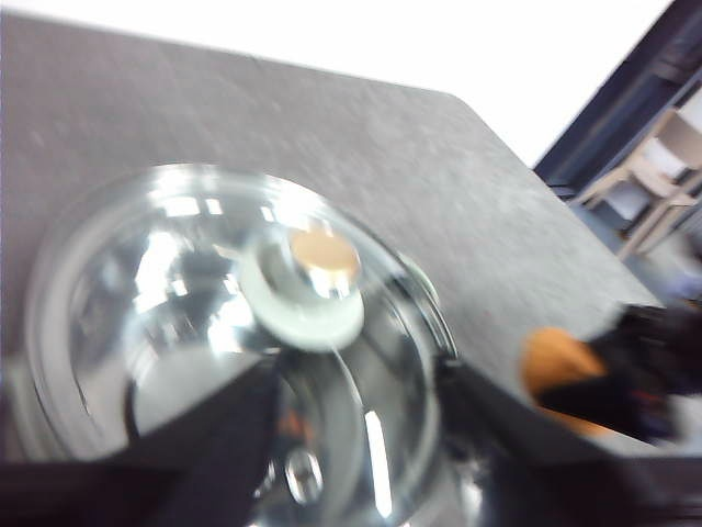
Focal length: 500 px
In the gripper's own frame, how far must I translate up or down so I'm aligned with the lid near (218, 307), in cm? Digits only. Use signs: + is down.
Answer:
8.7
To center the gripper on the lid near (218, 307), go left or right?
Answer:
left
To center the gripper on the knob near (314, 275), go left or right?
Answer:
left
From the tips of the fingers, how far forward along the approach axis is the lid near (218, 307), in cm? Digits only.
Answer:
21.8
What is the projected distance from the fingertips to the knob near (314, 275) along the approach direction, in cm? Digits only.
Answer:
10.7
